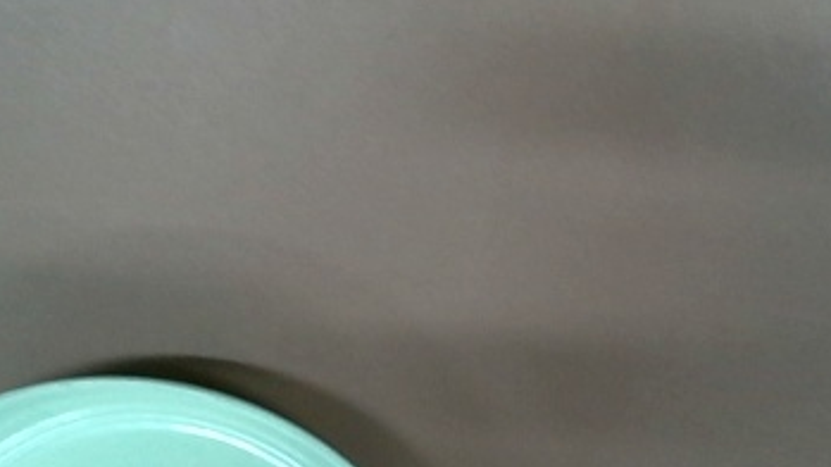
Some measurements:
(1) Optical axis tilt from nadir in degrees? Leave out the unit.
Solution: 13
